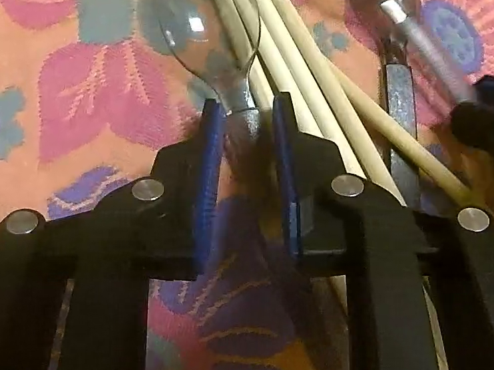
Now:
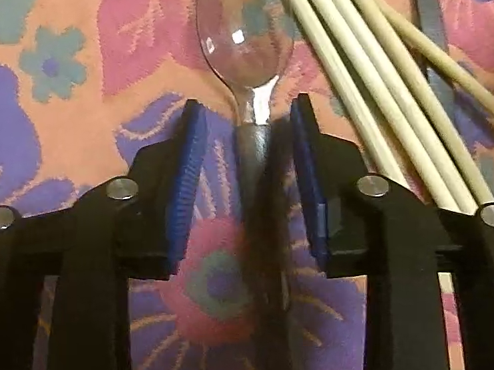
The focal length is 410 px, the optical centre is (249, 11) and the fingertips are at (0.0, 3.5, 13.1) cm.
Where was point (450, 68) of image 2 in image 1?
[414, 151]
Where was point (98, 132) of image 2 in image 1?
[31, 197]
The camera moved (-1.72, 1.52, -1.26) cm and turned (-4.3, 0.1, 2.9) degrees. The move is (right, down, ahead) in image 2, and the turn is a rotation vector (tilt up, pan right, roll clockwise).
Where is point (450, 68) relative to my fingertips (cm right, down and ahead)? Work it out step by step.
Same point in image 1: (414, 151)
Lens distortion: too large to triangulate
Estimated depth ≈ 14.3 cm
Right of the camera ≈ 7.7 cm
Down from the camera ≈ 2.2 cm
From the fingertips = (right, down, depth) - fingertips = (7.7, 2.2, 14.3) - (0.0, 3.5, 13.1) = (7.7, -1.3, 1.2) cm
Between the fingers? no
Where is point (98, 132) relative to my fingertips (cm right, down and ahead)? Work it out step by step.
Same point in image 1: (31, 197)
Lens distortion: too large to triangulate
Estimated depth ≈ 12.5 cm
Right of the camera ≈ -5.0 cm
Down from the camera ≈ 4.0 cm
From the fingertips = (right, down, depth) - fingertips = (-5.0, 4.0, 12.5) - (0.0, 3.5, 13.1) = (-5.0, 0.5, -0.6) cm
Between the fingers? maybe
